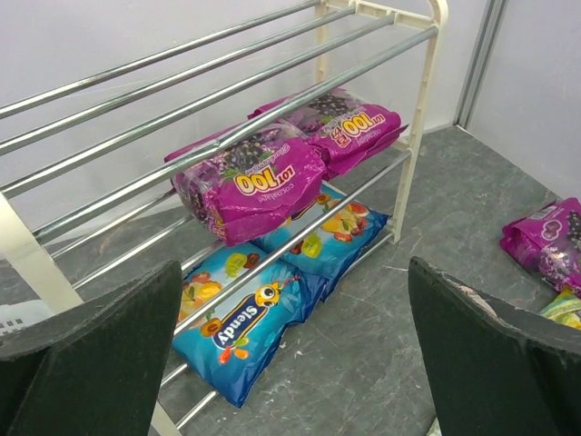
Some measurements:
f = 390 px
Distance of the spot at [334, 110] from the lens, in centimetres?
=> Maybe 49.9 centimetres.
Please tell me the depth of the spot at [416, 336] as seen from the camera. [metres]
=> The camera is 0.544 metres from the spot at [416, 336].
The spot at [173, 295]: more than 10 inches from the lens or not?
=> No
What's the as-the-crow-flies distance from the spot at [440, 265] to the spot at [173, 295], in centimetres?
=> approx 57.1 centimetres
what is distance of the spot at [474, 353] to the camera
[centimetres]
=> 9.2 centimetres from the camera.
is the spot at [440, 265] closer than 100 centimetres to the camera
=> Yes
